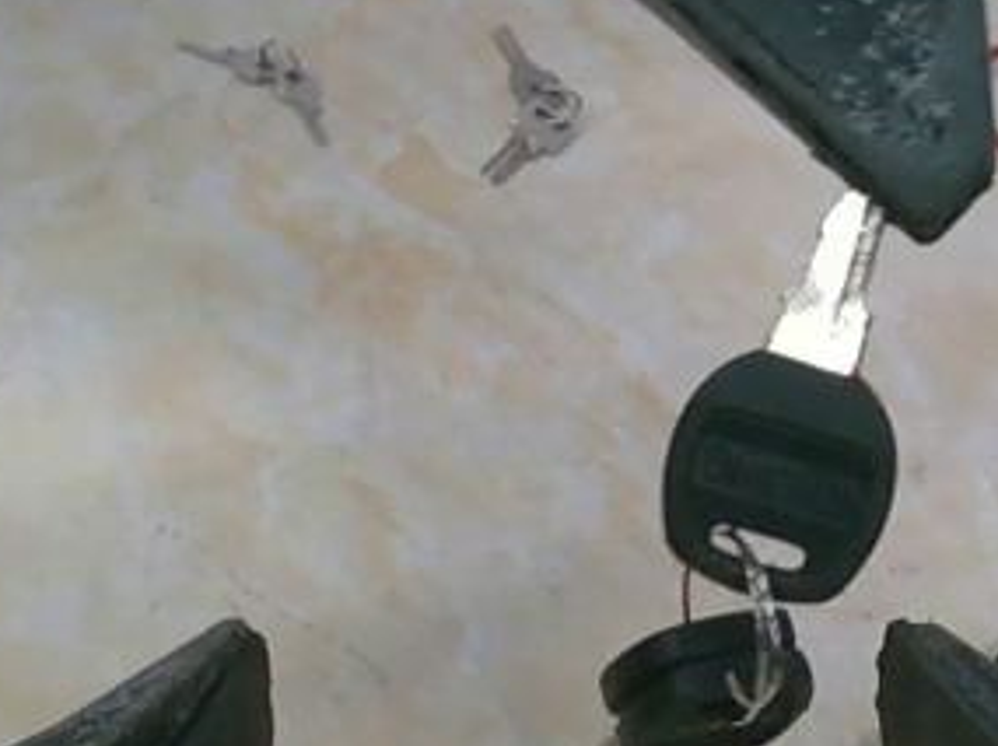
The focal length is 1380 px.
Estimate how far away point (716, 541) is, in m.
0.160
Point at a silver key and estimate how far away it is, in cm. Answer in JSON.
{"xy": [824, 313], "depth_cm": 15.7}
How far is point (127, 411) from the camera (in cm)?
35.3
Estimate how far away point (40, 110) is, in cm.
40.5
